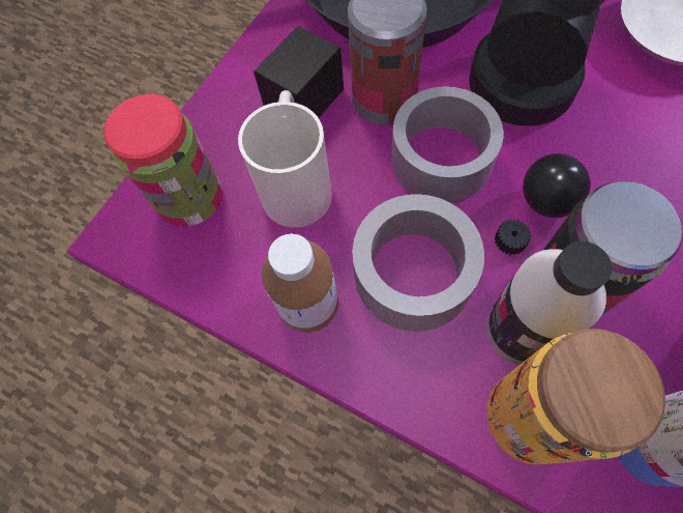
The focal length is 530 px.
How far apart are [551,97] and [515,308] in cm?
24.4

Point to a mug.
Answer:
(286,147)

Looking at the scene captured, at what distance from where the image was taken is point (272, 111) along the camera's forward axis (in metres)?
0.436

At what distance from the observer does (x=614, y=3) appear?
22.83 inches

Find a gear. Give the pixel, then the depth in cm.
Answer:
(512, 236), 46.1 cm

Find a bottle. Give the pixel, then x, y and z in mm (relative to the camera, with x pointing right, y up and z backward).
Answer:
[300, 283], at (-29, -19, -373)

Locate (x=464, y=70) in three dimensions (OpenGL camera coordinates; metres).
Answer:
(0.131, 0.197, -0.554)

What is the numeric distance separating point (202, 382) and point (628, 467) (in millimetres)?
1089

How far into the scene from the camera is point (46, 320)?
1404 mm

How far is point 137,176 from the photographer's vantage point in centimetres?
41.5

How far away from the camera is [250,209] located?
0.503m

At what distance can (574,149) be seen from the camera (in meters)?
0.509

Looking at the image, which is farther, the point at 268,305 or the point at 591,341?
the point at 268,305

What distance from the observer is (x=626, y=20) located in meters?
0.544

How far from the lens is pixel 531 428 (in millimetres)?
313

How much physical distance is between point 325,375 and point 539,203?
0.234 m

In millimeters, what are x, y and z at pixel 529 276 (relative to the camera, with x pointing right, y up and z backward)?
(123, -13, -342)

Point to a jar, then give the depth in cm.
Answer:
(625, 233), 34.6 cm

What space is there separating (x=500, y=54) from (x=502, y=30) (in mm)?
26
